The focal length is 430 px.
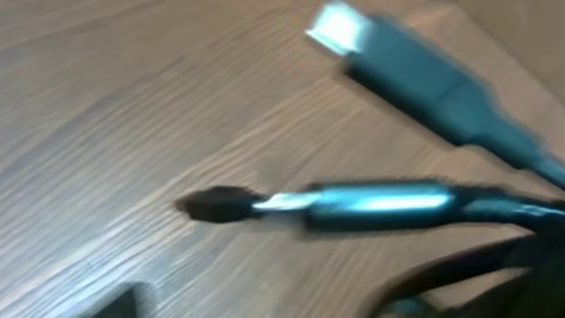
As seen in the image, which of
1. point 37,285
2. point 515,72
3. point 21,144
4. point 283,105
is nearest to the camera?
point 37,285

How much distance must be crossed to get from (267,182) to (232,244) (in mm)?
80

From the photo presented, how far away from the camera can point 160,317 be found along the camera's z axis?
38.0 centimetres

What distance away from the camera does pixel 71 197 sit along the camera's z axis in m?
0.40

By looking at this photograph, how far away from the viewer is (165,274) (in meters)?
0.40

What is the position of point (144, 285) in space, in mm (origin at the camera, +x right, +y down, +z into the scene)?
(-124, 113, 387)

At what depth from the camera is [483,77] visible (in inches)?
27.61

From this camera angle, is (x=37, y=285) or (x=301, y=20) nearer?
(x=37, y=285)

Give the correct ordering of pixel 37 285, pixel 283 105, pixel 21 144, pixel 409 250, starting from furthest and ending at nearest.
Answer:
1. pixel 283 105
2. pixel 409 250
3. pixel 21 144
4. pixel 37 285

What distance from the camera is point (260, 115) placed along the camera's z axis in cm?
51.5

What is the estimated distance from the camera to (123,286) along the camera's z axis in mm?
381

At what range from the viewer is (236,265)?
423 millimetres

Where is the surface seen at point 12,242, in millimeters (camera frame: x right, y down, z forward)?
(-230, 72, 366)

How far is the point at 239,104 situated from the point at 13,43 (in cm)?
24.7

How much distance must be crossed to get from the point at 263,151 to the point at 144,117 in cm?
13.4

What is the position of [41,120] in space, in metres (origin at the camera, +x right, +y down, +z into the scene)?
(-0.237, -0.038, 0.423)

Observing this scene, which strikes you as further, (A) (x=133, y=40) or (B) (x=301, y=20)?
(B) (x=301, y=20)

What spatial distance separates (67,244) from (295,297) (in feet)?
0.71

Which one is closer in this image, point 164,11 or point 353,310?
point 353,310

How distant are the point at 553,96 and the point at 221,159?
0.61 m

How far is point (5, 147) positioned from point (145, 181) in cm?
13.1

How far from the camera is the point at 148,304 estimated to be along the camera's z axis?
381mm

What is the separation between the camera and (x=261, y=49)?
0.56 m
